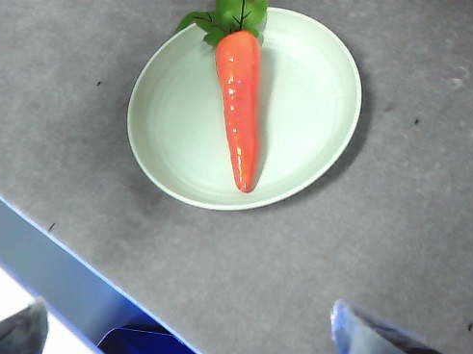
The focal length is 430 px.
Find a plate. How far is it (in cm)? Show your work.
Position in the image: (310, 107)
Endpoints: (128, 138), (360, 86)
Apparent size = sqrt((360 - 128)^2 + (138 - 86)^2) = 238 px
True size ≈ 19.8 cm
Distance = focal length * true size / apparent size = 430 * 19.8 / 238 = 35.8 cm
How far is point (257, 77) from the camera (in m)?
0.373
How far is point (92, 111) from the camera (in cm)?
43.8
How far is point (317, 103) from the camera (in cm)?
37.7
